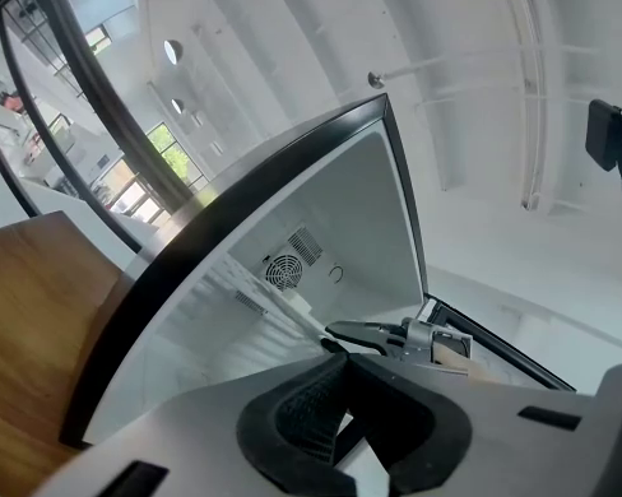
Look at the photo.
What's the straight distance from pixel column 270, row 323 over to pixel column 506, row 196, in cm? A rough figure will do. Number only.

340

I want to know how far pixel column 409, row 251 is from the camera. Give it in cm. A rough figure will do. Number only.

32

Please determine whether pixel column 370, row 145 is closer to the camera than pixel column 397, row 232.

yes

